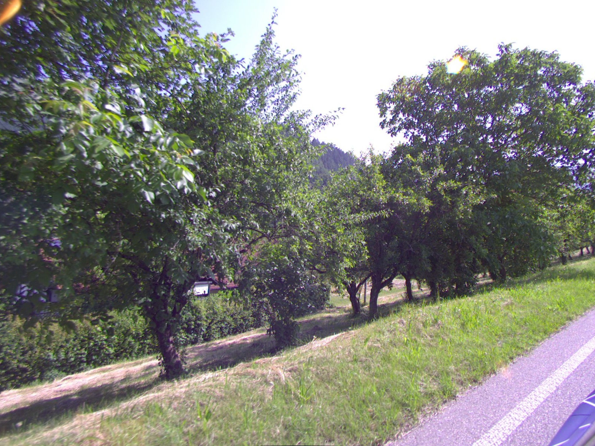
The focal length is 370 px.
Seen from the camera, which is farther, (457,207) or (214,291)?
(214,291)

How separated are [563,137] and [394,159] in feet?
17.1

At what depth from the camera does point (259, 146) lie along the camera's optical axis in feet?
20.5

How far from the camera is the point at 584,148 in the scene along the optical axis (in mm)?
10880

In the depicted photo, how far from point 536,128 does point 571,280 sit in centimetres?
420

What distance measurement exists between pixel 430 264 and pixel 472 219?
72.9 inches

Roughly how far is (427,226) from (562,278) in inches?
137

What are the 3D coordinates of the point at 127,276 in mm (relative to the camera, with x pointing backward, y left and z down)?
(-5986, 2746, 835)

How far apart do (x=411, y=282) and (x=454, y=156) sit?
10.3m

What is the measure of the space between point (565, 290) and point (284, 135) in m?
7.11

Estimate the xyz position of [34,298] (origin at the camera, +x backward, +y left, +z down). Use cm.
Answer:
(-2549, 1807, 502)

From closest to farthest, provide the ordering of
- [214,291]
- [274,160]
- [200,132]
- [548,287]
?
[200,132], [274,160], [548,287], [214,291]

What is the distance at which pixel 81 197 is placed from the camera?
4.74 meters

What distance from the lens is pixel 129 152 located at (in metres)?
3.33

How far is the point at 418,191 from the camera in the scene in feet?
30.0

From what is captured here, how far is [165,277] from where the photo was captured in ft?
21.2

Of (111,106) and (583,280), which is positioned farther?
(583,280)

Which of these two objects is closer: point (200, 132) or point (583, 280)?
point (200, 132)

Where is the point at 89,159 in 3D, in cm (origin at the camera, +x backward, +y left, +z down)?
(-353, 199, -58)

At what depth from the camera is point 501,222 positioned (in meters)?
11.0

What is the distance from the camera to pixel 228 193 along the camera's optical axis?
5.73 metres

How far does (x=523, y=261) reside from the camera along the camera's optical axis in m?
22.1

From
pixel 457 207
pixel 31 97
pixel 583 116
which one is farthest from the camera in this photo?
pixel 583 116
